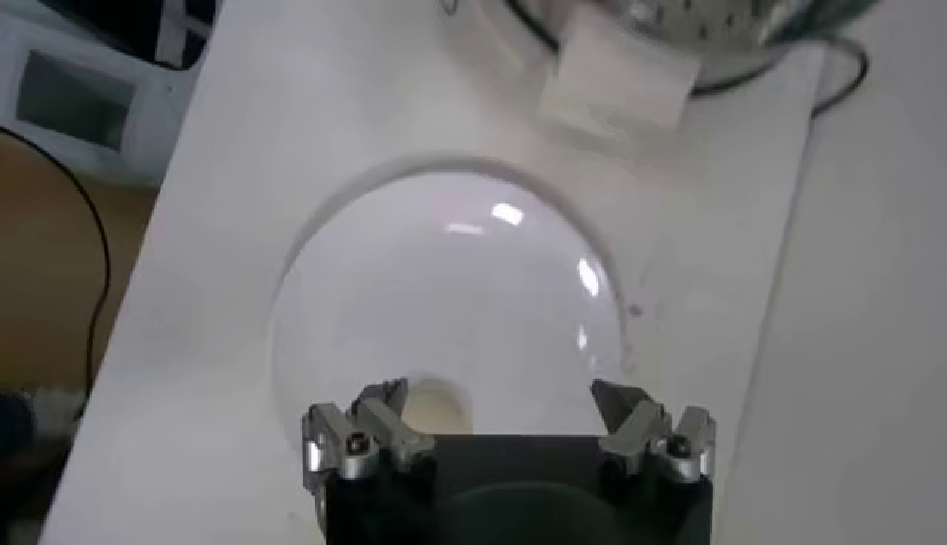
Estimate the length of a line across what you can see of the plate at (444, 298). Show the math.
True size ~ 30.5 cm
Edge pixels: (276, 304), (616, 298)
Size in pixels = sqrt((616 - 276)**2 + (304 - 298)**2) = 340 px
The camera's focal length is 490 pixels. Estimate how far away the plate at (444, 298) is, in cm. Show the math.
Depth = focal length * true size / size in pixels = 490 * 30.5 / 340 = 44.0 cm
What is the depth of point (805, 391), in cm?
45.4
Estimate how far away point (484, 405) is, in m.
0.452
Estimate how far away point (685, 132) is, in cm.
50.1
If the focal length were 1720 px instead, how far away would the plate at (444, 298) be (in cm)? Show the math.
Depth = focal length * true size / size in pixels = 1720 * 30.5 / 340 = 154.3 cm
